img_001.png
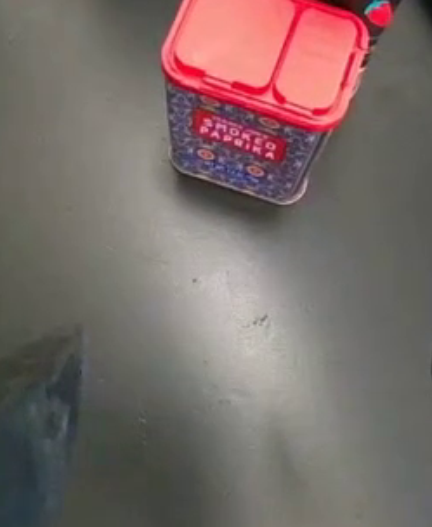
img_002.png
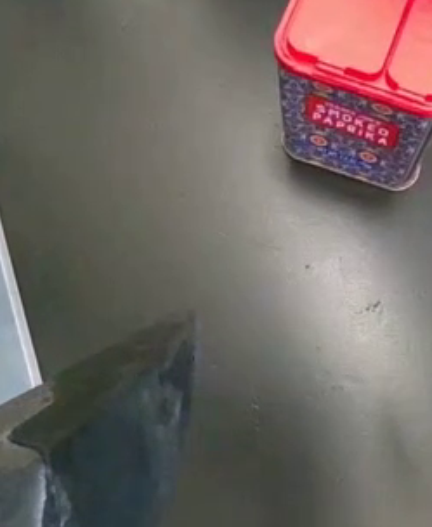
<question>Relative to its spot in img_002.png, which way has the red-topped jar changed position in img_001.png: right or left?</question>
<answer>left</answer>
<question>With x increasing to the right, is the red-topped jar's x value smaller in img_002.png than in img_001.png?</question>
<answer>no</answer>
